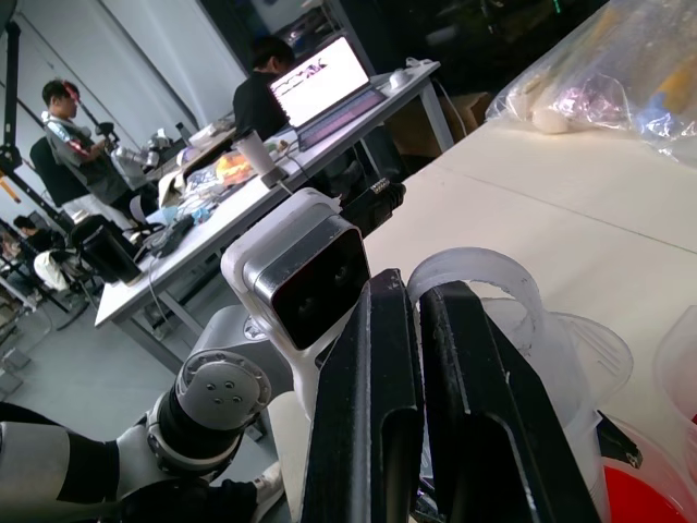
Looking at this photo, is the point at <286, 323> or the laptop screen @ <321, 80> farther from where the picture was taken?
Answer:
The laptop screen @ <321, 80>, it's more distant.
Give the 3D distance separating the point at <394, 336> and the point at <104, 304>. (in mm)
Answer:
About 1466 millimeters.
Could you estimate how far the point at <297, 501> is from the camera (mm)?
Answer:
Estimated at 354 millimeters.
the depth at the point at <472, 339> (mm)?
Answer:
About 68 millimeters.
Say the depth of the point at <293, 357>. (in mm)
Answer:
It's about 181 millimeters away.
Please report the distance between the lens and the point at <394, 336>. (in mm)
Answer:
The camera is 69 millimeters from the point at <394, 336>.
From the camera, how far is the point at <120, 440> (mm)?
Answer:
Roughly 308 millimeters from the viewpoint.
